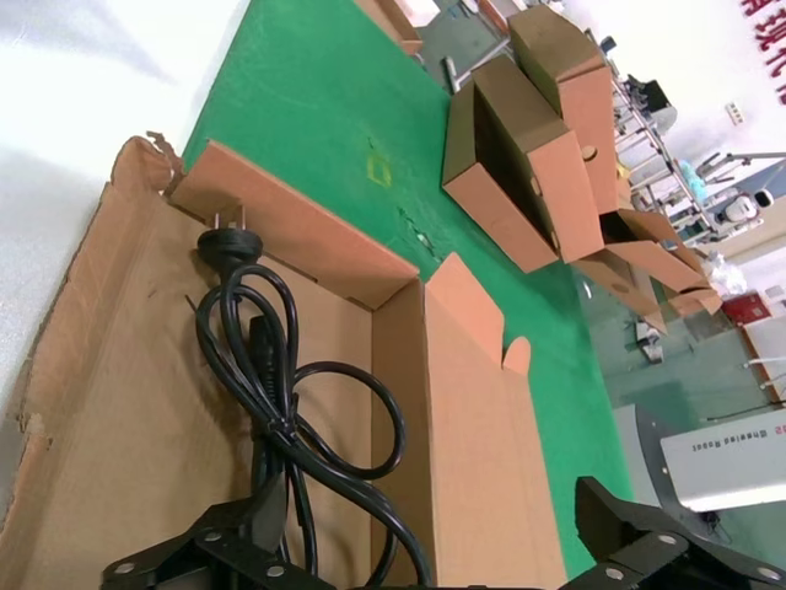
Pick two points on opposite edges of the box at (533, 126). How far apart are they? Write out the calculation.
Physical size ≈ 28.5 cm
Edges: (500, 57), (592, 251)
Size in pixels = sqrt((592 - 500)^2 + (251 - 57)^2) = 215 px
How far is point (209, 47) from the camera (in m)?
0.405
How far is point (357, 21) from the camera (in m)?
0.635
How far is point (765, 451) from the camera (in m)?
1.855
